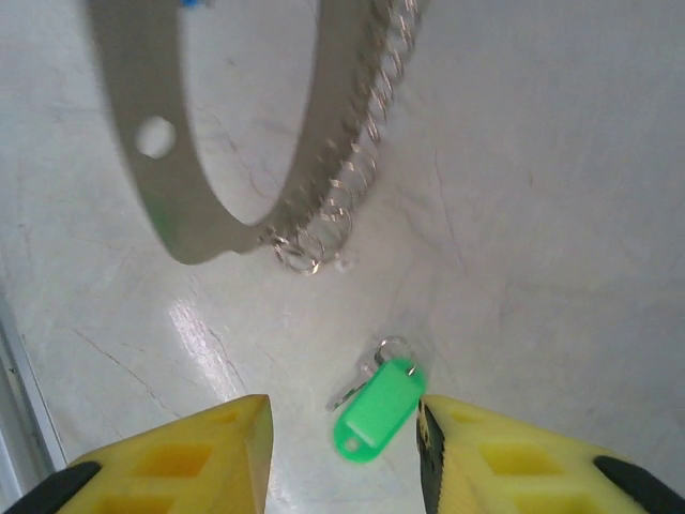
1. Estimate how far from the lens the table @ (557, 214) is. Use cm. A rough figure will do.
about 18cm
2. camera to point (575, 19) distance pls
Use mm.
about 204mm
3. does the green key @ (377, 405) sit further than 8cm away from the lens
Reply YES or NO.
YES
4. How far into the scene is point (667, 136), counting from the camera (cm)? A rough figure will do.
about 18cm
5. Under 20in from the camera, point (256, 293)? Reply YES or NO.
YES
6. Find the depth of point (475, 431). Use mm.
about 72mm
